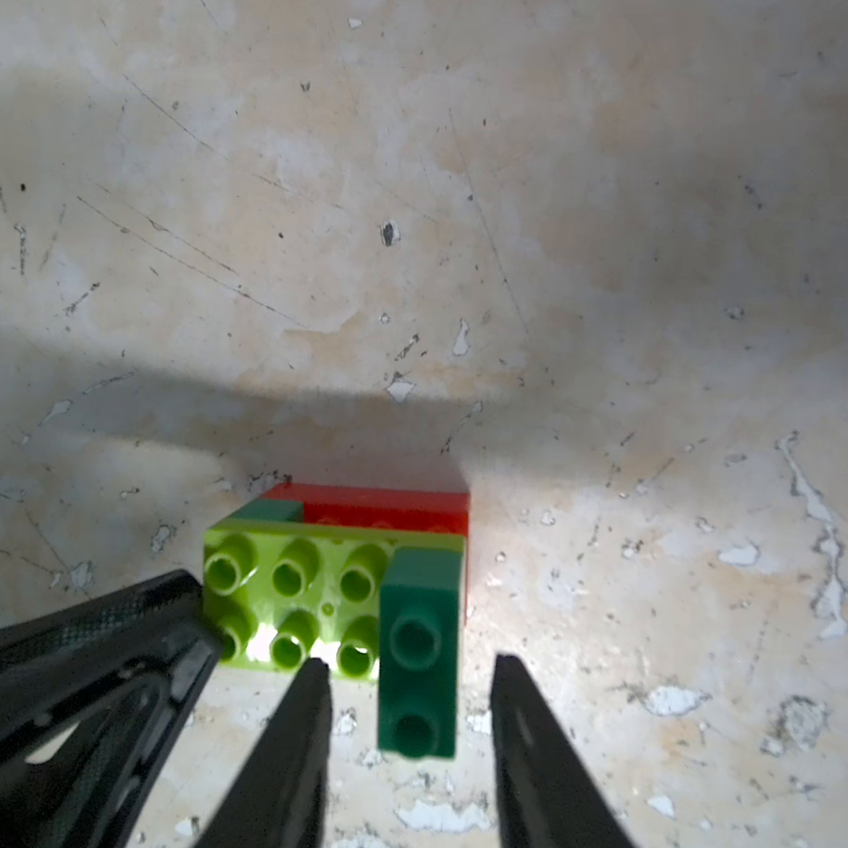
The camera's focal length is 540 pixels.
What is the current distance between the fingertips and the lime brick @ x=294, y=603? No need to be exact. Answer in a sentence.
The gap from the gripper tips to the lime brick @ x=294, y=603 is around 3 cm.
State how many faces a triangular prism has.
A triangular prism has five faces.
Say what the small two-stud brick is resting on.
The lime green brick
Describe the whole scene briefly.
A small stack of toy building bricks in red, lime green and dark green sits on a worn, scratched pale surface. Black gripper parts reach in from the bottom and left, with two fingertips on either side of the top brick.
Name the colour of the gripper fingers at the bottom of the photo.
Black
